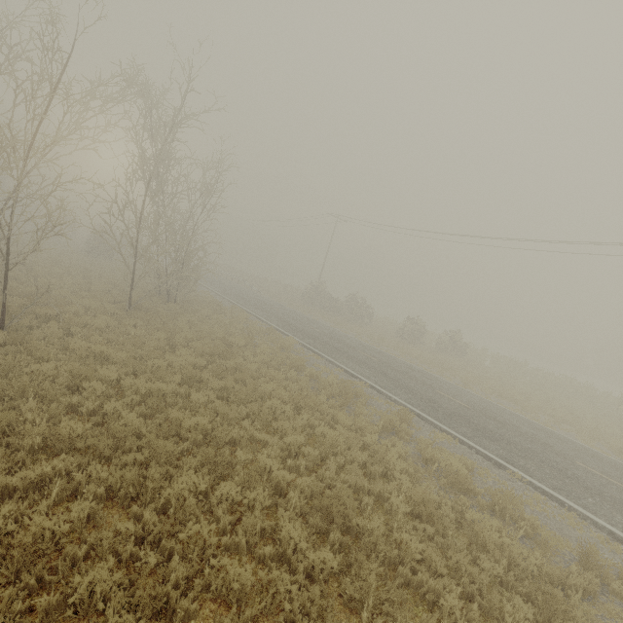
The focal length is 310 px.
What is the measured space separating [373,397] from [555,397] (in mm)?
18925

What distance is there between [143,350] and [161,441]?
638 cm

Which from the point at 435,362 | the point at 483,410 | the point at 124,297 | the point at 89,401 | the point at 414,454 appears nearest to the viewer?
the point at 89,401

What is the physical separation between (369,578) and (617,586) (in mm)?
5506

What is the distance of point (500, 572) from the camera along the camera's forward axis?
5.71 metres

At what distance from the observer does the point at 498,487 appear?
898 centimetres

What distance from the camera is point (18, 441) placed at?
19.0 feet

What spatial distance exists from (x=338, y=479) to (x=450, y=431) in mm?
6296

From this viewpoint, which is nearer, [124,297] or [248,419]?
[248,419]

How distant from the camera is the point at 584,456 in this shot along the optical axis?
40.8 ft

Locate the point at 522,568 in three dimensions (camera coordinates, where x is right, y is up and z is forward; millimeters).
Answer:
(4030, -4924, 5957)

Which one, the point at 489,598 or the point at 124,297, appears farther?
the point at 124,297

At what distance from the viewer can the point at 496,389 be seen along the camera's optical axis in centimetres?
2039

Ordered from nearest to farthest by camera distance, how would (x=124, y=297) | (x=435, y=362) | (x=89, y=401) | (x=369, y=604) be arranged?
(x=369, y=604), (x=89, y=401), (x=124, y=297), (x=435, y=362)

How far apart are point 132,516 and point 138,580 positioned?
150 centimetres

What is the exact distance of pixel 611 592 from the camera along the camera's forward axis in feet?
20.2

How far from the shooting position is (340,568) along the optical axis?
5172 mm

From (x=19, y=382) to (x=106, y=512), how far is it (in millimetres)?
5071

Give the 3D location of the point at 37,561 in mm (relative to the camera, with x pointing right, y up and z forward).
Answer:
(-3581, -3263, 4070)

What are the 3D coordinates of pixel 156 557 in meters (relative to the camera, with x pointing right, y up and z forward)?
(-2.26, -3.58, 4.54)

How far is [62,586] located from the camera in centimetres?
411

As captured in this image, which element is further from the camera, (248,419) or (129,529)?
(248,419)
